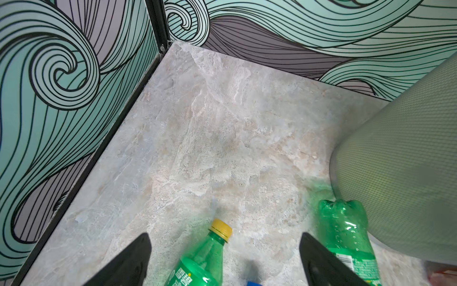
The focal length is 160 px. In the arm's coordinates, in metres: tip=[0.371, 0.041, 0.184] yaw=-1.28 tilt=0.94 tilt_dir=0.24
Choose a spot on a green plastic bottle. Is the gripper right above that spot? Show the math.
Green plastic bottle: at (341, 217)
Where the gripper would land: (215, 238)
Error right in the picture ≈ 0.181 m
Error up in the picture ≈ 0.022 m
Picture right, in the arm's axes = (cos(yaw), sin(yaw)) = (cos(-1.28), sin(-1.28)) = (0.287, -0.958)
Picture up, in the arm's axes = (-sin(yaw), cos(yaw)) = (0.958, 0.287)
Move = error right × picture right + error up × picture up = 0.181 × (0.287, -0.958) + 0.022 × (0.958, 0.287) = (0.073, -0.167) m
Target = tip + move = (0.371, 0.041) + (0.073, -0.167) = (0.444, -0.126) m
Length of the move = √(0.073² + (-0.167)²) = 0.182 m
Lined up (within 0.02 m)? 0.182 ≥ 0.02, so no
